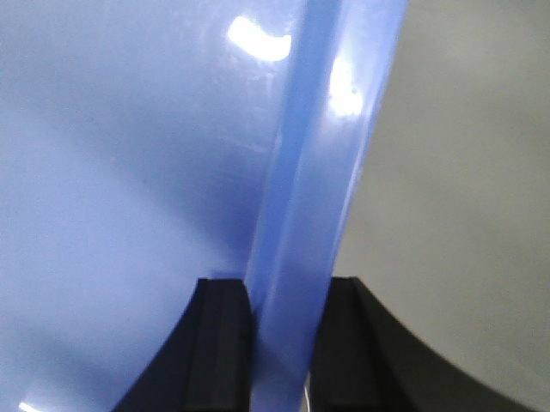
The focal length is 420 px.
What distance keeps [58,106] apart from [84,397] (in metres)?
0.111

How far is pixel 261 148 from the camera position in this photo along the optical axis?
136 mm

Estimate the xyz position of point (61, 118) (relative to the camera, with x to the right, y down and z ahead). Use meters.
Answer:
(-0.069, -0.024, 0.137)

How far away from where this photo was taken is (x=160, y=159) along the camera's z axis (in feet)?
0.460

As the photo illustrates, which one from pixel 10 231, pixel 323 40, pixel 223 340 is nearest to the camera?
pixel 223 340

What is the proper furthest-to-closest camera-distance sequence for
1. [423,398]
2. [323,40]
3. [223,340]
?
1. [323,40]
2. [223,340]
3. [423,398]

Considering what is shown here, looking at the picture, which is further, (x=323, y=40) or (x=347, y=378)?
(x=323, y=40)

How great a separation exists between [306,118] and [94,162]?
0.243 feet

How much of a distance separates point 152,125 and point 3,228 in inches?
2.53

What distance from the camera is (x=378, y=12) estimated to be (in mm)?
92

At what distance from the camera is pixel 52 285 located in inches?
5.97

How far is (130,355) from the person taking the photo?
0.160 m

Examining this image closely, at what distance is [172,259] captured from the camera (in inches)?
5.85

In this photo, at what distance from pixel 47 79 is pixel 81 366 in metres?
0.105

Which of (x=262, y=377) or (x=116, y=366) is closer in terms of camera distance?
(x=262, y=377)

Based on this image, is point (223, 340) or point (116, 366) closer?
point (223, 340)

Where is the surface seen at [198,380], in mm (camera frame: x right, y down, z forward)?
(-13, 32, 72)

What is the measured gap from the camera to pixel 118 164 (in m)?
0.141

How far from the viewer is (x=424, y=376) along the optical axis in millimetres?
68

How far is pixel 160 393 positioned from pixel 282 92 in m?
0.090

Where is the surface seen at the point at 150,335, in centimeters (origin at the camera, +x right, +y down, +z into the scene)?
(-4.6, 5.3, 15.7)

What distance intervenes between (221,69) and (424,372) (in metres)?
0.099

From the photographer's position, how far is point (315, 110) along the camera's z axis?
0.323 ft
